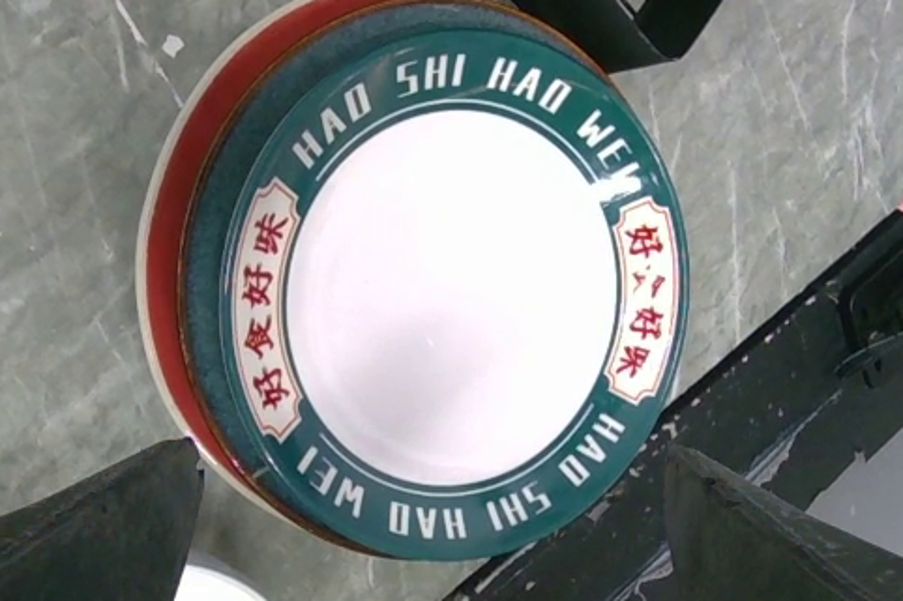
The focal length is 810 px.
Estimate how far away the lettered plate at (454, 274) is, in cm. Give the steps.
Actual size ~ 19.7 cm
Edge pixels: (453, 30), (453, 558)
Apparent size = 558 - 30 = 528 px
Depth = focal length * actual size / apparent size = 810 * 19.7 / 528 = 30.2 cm
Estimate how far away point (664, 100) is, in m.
0.389
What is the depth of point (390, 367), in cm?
31.1
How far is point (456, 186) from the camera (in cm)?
31.2
